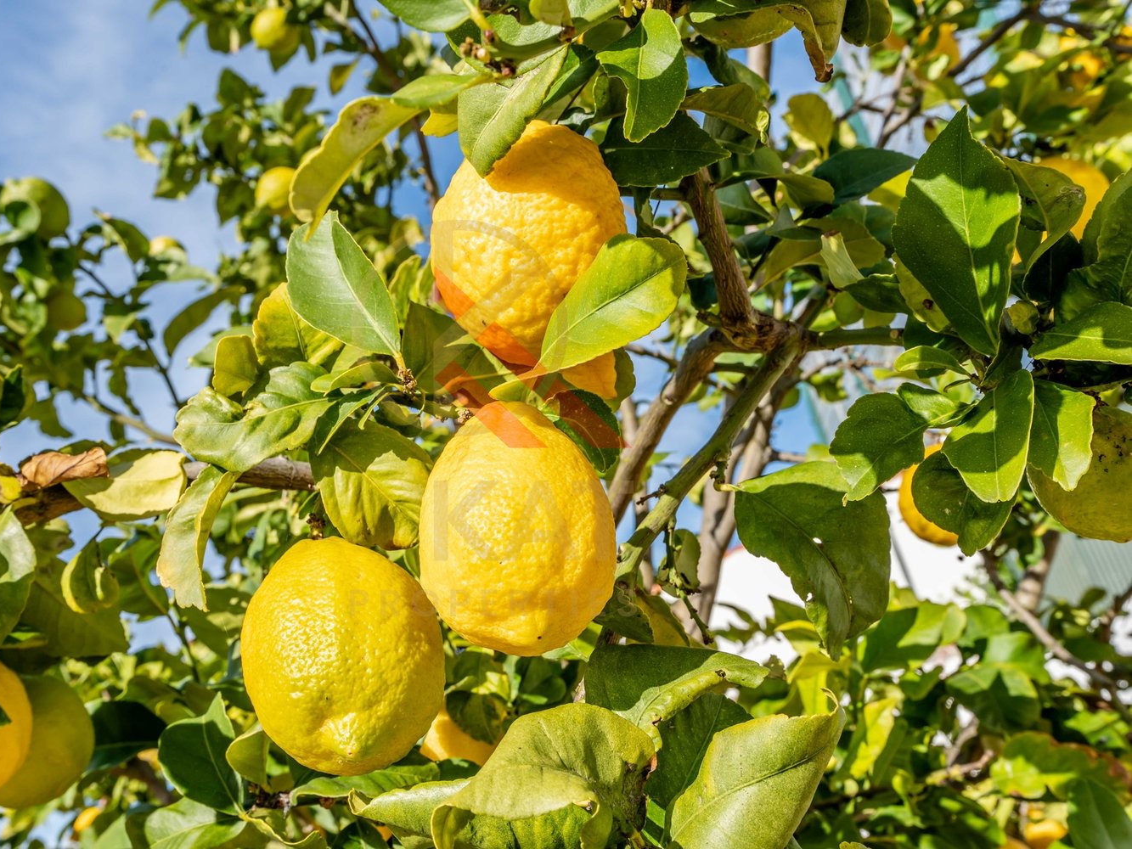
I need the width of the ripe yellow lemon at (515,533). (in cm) 7.3
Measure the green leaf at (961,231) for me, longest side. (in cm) 9.1
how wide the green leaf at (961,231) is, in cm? 4.8
